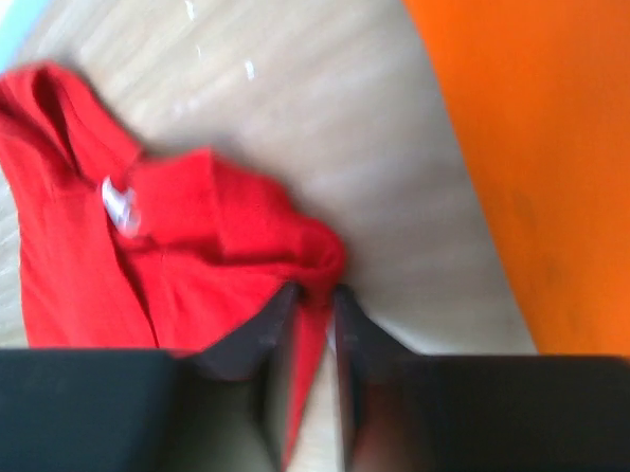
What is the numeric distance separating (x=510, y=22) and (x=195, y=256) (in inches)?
5.37

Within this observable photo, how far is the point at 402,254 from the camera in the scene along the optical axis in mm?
133

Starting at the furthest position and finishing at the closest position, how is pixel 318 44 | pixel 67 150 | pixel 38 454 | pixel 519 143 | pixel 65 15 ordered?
pixel 67 150
pixel 65 15
pixel 318 44
pixel 519 143
pixel 38 454

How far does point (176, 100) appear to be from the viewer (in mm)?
173

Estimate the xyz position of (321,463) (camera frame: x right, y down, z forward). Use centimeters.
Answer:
(0.3, 10.2, 18.4)

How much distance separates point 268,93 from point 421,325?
95mm

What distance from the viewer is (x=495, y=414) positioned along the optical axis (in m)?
0.032

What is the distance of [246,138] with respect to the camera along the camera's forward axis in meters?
0.157

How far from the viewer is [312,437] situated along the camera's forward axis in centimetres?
18.3

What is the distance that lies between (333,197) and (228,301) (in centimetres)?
6.7

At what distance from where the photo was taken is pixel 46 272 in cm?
26.9

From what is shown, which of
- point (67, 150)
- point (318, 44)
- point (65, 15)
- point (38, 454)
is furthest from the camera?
point (67, 150)

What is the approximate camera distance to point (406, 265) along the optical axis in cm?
13.3

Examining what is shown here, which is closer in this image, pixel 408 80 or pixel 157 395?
pixel 157 395

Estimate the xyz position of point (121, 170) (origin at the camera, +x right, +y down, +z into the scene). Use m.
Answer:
(-0.095, -0.032, 0.203)

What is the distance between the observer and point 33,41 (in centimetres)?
22.7

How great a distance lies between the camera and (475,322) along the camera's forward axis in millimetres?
125

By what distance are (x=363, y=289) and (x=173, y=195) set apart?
89 mm

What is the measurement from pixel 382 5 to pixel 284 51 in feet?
0.120

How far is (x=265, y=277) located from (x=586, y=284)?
102 millimetres

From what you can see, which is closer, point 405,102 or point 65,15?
point 405,102

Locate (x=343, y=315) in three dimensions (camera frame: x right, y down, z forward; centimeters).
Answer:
(0.8, 2.1, 10.9)

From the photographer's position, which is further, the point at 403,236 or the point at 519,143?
the point at 403,236
